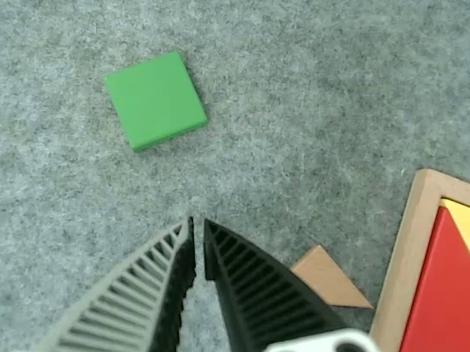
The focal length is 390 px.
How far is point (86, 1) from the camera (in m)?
0.187
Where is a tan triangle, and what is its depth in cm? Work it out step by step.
Pixel: (329, 277)
Opposite edges: (304, 255), (348, 306)
Span in the image = √((348 - 304)² + (306 - 255)²) = 67 px
Physical span ≈ 2.9 cm
Depth = focal length × physical span / span in the image = 390 × 2.9 / 67 = 16.9 cm
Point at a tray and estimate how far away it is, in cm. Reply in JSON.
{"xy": [404, 262], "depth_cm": 16.6}
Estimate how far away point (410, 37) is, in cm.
19.3
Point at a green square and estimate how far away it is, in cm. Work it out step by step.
Pixel: (153, 99)
Opposite edges: (117, 115), (193, 85)
Span in the image = √((193 - 117)² + (115 - 85)²) = 82 px
Physical span ≈ 3.6 cm
Depth = focal length × physical span / span in the image = 390 × 3.6 / 82 = 17.1 cm
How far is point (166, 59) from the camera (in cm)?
17.6
